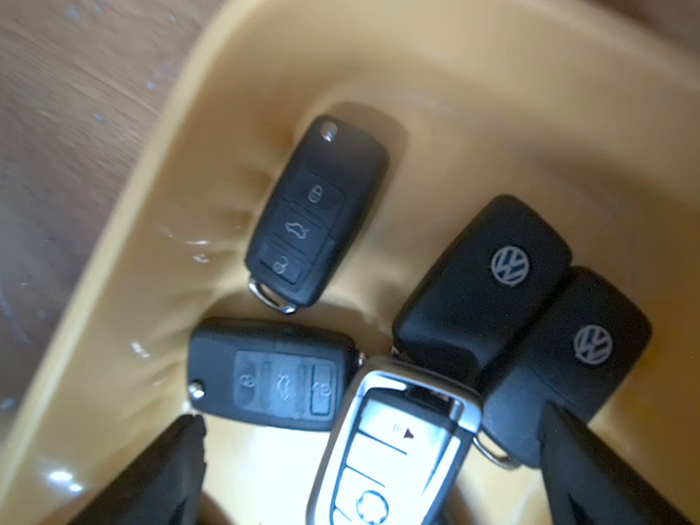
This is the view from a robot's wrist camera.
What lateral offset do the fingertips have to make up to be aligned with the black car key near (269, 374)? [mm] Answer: left: 34
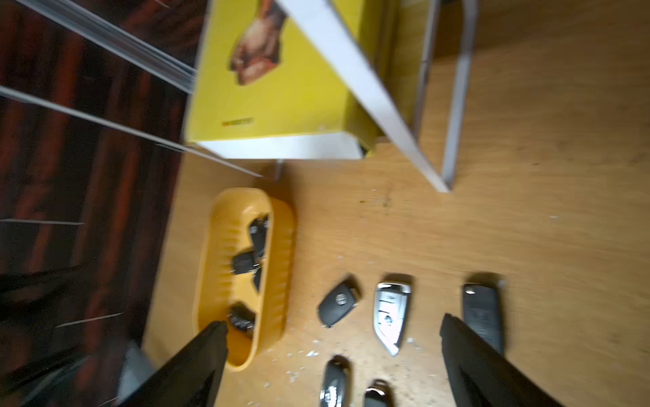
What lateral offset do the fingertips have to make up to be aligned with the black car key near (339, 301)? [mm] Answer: right: 13
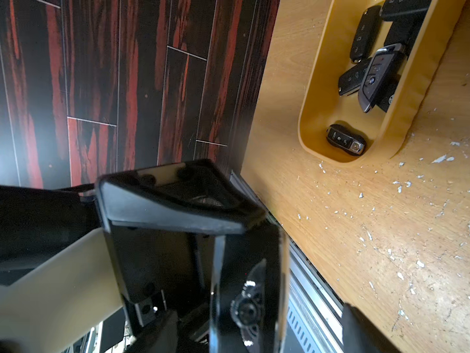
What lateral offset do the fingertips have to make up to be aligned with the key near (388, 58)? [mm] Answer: right: 169
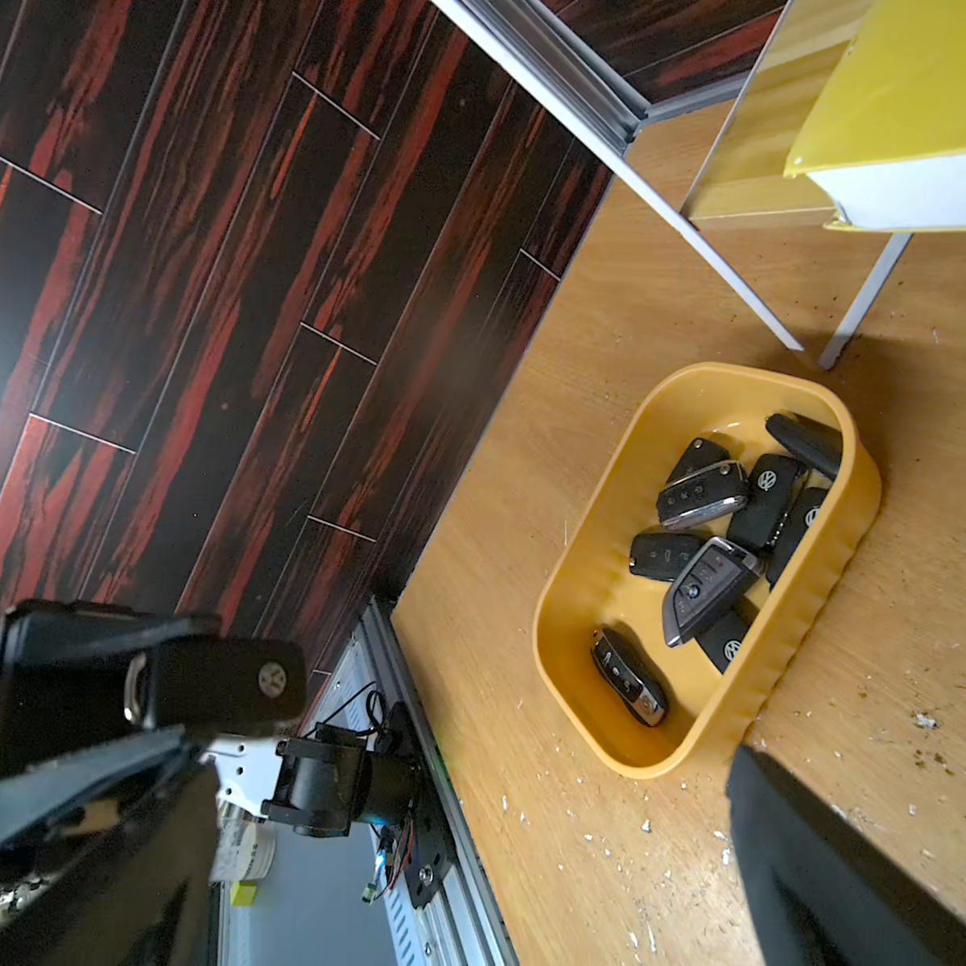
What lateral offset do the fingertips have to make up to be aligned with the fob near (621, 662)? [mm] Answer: right: 117
